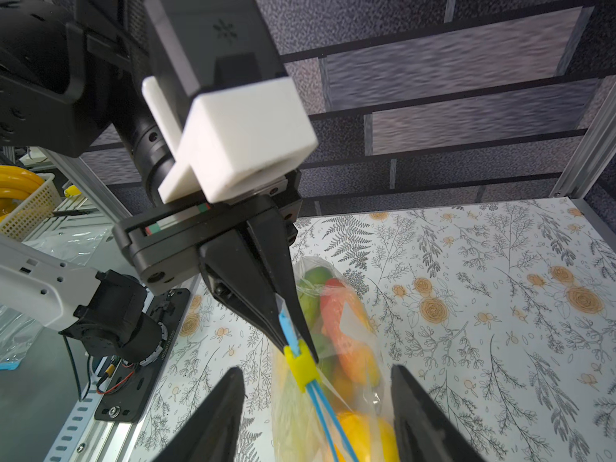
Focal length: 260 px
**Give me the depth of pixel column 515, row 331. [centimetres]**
34.9 cm

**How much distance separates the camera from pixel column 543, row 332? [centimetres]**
34.3 cm

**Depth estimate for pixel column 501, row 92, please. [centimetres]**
41.1 cm

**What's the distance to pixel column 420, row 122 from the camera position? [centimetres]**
45.4 cm

